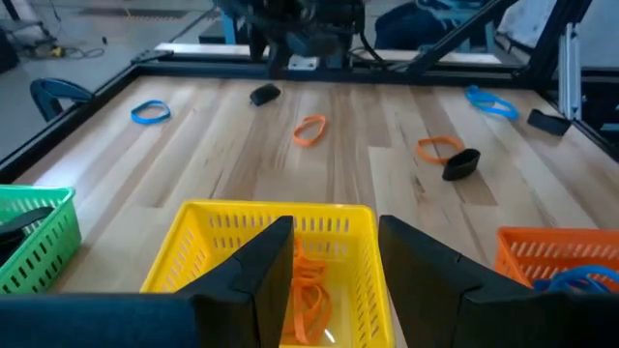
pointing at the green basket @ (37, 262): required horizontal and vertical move Left 217 millimetres; down 85 millimetres.
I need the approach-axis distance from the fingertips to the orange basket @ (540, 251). 110 millimetres.
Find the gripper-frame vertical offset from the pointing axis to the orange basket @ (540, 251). Down 81 millimetres.
